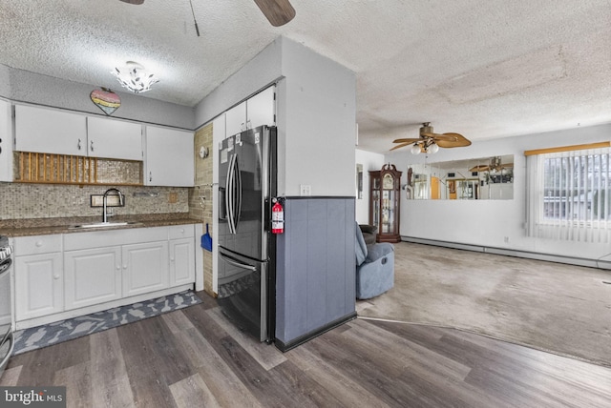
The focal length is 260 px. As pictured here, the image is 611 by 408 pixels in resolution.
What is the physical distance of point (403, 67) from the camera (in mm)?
2609

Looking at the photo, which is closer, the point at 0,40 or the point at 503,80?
the point at 0,40

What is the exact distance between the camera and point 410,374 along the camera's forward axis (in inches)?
72.6

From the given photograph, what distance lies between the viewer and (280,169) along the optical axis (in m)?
2.16

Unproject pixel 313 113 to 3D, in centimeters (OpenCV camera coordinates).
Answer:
(7, -81, 230)

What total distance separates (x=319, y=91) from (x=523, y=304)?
338 centimetres

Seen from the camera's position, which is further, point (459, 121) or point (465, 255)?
point (465, 255)

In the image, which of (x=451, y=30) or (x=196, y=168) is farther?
(x=196, y=168)

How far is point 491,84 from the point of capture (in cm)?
299

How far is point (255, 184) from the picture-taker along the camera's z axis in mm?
2199

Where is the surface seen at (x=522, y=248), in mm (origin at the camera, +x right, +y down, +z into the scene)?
(4553, 931, 5395)

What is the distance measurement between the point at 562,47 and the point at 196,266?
4463mm

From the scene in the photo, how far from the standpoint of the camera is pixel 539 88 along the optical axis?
10.1 ft

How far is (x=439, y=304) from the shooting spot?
3.03 m

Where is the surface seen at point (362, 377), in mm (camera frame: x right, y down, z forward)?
(397, 1217, 1798)

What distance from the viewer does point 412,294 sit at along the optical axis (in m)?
3.34

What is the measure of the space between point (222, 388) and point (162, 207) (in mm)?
2819

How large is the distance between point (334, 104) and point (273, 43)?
2.45ft

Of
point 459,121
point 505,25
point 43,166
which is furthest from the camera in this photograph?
point 459,121

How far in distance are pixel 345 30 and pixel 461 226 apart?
5.72 m

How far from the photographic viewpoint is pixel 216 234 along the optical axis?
319 centimetres

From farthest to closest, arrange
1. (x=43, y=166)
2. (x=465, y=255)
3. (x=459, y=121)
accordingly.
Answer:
(x=465, y=255) > (x=459, y=121) > (x=43, y=166)

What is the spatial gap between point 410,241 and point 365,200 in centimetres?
170
